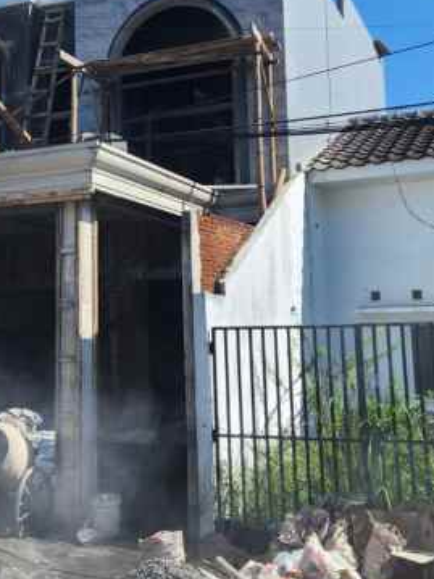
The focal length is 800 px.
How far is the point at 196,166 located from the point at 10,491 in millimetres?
7045

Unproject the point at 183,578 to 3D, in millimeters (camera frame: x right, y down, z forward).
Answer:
(-276, 2209, 6453)

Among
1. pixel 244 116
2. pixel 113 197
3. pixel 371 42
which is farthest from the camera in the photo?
pixel 371 42

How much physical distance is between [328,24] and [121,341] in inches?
297

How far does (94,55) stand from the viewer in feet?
46.5

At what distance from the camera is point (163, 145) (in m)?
14.3

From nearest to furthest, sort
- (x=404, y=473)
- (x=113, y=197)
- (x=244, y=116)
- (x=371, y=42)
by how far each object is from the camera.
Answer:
(x=404, y=473), (x=113, y=197), (x=244, y=116), (x=371, y=42)

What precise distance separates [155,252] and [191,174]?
1584mm

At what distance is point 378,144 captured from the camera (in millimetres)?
14506

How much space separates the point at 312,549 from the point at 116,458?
4.52 meters

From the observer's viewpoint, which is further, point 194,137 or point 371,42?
point 371,42

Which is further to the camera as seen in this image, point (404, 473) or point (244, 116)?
point (244, 116)

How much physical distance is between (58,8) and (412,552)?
11.6 metres

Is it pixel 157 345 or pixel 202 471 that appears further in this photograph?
pixel 157 345

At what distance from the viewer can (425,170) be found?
43.0ft

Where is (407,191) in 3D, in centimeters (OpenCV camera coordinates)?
(315, -166, 1353)

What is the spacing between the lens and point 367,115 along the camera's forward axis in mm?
17424

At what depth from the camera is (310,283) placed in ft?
43.4

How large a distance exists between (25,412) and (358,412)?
14.8ft

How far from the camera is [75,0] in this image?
14587 mm

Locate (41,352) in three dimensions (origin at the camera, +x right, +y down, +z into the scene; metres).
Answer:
(-3.19, 1.12, 14.53)

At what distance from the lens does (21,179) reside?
9431 mm

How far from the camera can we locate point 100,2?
14259 mm
